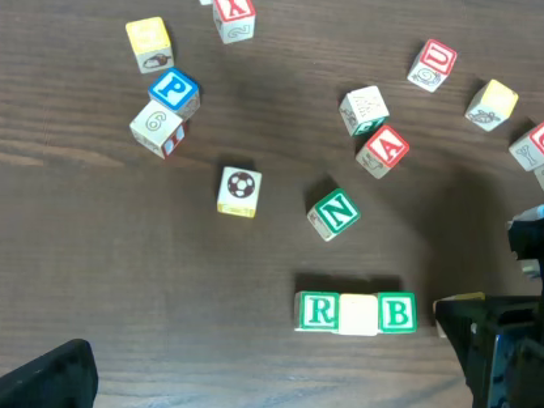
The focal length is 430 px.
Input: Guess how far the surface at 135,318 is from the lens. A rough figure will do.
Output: 33 cm
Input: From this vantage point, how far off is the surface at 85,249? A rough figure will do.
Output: 34 cm
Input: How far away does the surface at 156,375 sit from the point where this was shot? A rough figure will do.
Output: 32 cm
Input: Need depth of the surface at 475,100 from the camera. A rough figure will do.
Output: 40 cm
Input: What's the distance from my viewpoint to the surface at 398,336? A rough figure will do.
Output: 34 cm
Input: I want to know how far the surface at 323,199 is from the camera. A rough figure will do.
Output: 34 cm
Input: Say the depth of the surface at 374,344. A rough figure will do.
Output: 34 cm
